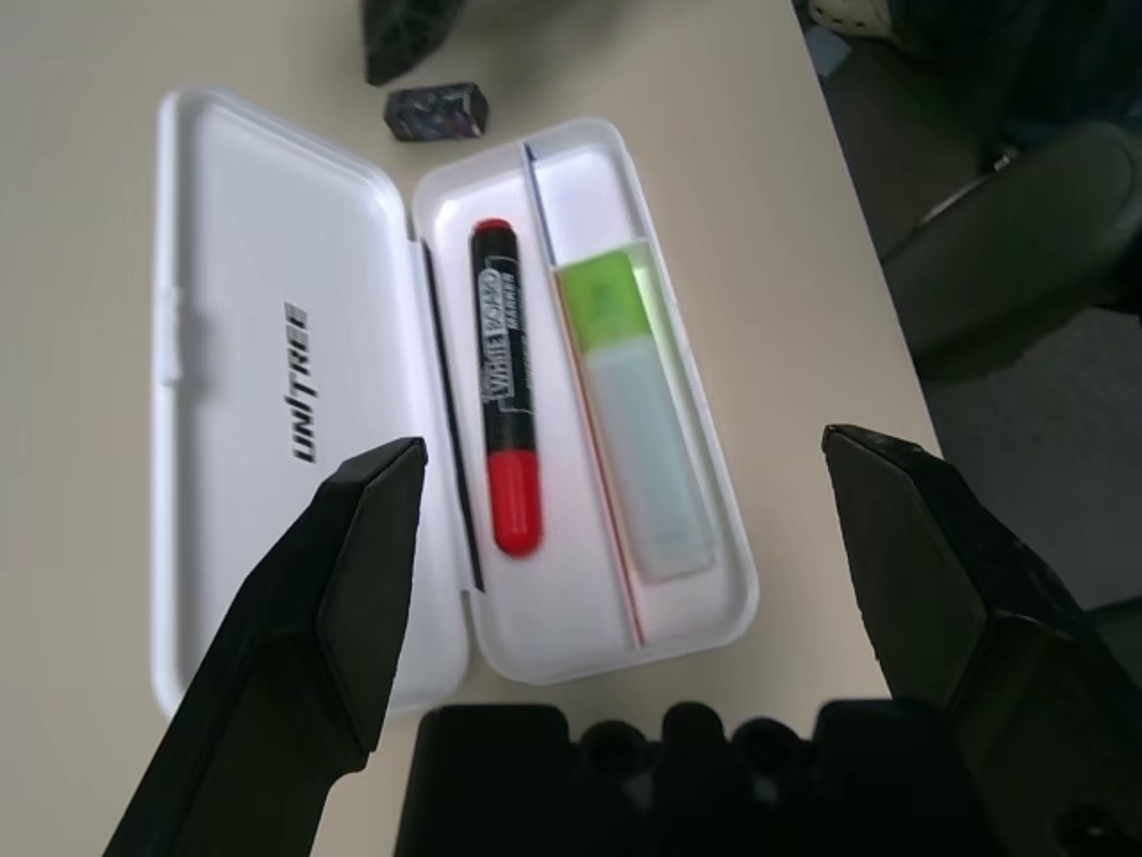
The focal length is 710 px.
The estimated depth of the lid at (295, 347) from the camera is 218 mm.
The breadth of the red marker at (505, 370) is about 16 mm.
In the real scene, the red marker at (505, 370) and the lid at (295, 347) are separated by 67 mm, point to point.
